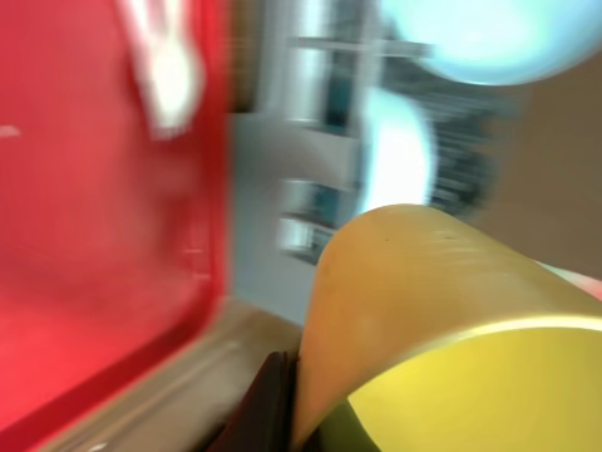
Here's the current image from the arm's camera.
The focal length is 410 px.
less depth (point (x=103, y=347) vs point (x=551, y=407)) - Point (x=551, y=407)
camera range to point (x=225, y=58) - 9.9 in
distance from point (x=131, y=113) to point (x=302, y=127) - 4.0 in
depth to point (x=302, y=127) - 10.3 in
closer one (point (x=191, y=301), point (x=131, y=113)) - Point (x=131, y=113)
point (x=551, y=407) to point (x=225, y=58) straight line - 9.4 in
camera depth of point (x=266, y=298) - 13.0 in
